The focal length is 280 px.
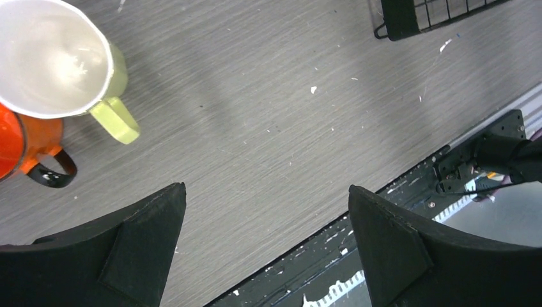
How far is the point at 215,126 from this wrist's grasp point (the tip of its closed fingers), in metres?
0.21

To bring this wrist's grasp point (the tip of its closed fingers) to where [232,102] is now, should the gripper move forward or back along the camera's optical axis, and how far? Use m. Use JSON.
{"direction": "forward", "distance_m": 0.193}

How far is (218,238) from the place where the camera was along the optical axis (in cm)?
37.2

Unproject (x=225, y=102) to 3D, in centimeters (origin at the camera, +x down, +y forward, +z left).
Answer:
(-6.6, 34.0, 5.5)

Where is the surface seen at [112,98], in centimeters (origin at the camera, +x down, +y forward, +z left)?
(-5.3, 25.6, 14.7)

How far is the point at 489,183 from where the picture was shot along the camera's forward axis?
19.73 inches

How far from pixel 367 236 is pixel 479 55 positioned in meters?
0.49

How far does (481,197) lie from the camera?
51.4 centimetres

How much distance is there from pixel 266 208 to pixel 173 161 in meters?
0.14

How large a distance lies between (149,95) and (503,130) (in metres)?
0.58

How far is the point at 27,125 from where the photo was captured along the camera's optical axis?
0.21 metres

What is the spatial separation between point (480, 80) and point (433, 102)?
106mm

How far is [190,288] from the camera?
374 mm

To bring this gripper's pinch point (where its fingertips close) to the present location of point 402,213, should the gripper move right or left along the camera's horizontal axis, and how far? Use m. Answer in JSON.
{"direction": "right", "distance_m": 0.049}

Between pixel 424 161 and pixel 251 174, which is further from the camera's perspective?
pixel 424 161

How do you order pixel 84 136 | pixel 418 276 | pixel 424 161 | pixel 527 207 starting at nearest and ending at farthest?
pixel 418 276, pixel 84 136, pixel 424 161, pixel 527 207

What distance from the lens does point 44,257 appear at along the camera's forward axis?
0.06 m

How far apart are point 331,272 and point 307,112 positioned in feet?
0.84

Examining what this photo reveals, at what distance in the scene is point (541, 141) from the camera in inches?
15.02

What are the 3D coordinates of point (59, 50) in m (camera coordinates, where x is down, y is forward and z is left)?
(-0.104, 0.271, 0.209)

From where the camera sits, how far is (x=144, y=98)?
312 millimetres

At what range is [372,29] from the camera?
381mm

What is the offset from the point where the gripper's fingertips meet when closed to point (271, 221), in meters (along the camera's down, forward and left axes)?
(0.076, 0.242, -0.003)

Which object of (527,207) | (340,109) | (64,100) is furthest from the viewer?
(527,207)

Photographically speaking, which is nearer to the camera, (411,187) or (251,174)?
(251,174)

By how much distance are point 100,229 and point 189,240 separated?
11.69 inches

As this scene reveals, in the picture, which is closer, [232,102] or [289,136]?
[232,102]
